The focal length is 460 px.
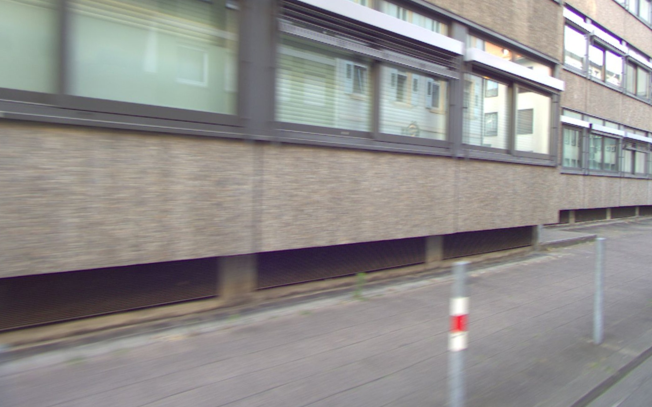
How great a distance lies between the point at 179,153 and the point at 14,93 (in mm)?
1250

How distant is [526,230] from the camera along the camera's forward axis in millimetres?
9020

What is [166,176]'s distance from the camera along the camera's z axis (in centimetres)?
399

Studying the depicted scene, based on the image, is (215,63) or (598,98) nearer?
(215,63)

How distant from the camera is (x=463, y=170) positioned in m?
6.89

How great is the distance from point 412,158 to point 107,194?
376 centimetres

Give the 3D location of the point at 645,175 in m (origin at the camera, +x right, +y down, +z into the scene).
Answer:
(13.12, -1.12, 18.75)

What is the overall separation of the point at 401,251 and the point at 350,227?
4.88 feet

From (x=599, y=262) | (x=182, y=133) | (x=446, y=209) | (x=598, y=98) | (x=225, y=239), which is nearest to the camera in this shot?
(x=182, y=133)

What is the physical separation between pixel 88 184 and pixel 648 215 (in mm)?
22408

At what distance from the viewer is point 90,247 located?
362cm

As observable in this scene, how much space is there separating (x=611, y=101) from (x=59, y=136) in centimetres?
1767

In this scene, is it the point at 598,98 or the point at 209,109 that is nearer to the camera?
the point at 209,109

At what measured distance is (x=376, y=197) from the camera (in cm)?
564

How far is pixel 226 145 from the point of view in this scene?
432cm

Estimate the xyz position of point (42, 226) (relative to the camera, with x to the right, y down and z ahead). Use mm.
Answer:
(-2080, 161, 3406)

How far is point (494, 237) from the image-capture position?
8226mm

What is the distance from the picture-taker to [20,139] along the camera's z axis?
3269mm

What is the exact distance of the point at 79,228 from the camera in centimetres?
357

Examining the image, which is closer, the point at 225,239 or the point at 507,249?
the point at 225,239

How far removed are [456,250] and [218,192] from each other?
4530 millimetres

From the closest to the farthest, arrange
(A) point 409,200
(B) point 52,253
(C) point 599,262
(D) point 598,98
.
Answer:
(B) point 52,253 < (A) point 409,200 < (C) point 599,262 < (D) point 598,98

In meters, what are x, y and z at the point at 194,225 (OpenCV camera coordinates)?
(-1.19, 0.19, 4.17)
